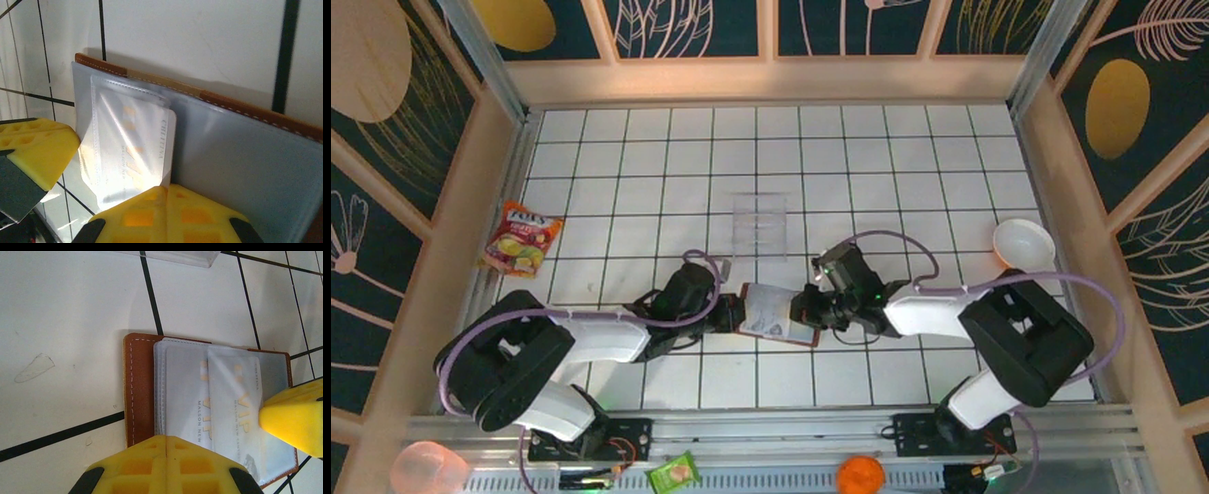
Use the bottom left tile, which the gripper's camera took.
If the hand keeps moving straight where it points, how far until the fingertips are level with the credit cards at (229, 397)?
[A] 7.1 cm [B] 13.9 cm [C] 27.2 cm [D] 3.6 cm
[D] 3.6 cm
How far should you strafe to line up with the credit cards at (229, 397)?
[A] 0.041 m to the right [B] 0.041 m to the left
[A] 0.041 m to the right
